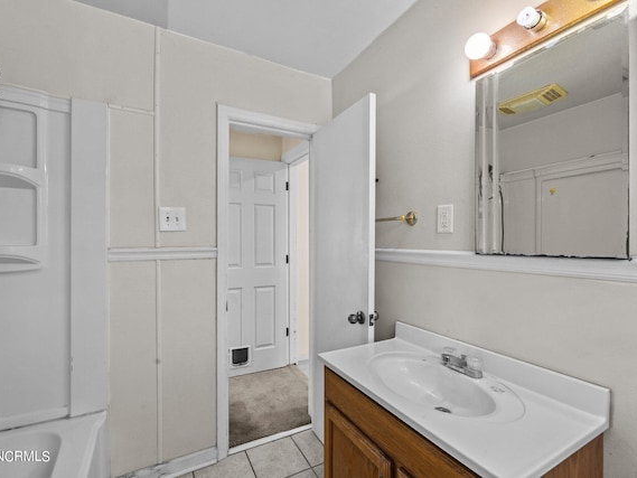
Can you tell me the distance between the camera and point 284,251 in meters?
2.88

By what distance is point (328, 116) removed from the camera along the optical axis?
6.86 ft

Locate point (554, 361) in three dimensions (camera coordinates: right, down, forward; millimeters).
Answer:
(736, 381, 964)

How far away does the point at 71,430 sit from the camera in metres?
1.27

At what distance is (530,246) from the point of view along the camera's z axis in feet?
3.33

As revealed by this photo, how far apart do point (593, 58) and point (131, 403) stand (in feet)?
7.44

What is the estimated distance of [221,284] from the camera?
66.1 inches

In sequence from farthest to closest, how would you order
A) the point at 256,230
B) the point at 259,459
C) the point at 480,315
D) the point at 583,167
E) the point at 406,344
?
the point at 256,230, the point at 259,459, the point at 406,344, the point at 480,315, the point at 583,167

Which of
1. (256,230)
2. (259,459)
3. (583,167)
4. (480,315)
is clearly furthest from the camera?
(256,230)

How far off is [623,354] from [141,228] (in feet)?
6.13

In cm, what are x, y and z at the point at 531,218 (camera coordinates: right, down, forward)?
(70, -7, 101)

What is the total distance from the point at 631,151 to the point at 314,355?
5.88 ft

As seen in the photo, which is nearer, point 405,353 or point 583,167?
point 583,167

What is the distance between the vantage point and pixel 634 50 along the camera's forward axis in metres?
0.82

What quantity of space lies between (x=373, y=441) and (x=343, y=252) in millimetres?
893

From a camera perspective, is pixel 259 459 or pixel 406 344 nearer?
pixel 406 344

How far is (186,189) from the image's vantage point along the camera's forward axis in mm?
1594

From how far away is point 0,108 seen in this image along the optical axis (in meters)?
1.22

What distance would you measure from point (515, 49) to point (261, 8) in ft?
3.67

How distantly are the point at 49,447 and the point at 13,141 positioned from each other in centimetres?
133

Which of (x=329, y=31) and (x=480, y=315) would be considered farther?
(x=329, y=31)

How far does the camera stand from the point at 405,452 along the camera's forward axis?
85 centimetres

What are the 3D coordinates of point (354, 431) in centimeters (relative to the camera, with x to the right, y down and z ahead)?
(12, 67, 105)
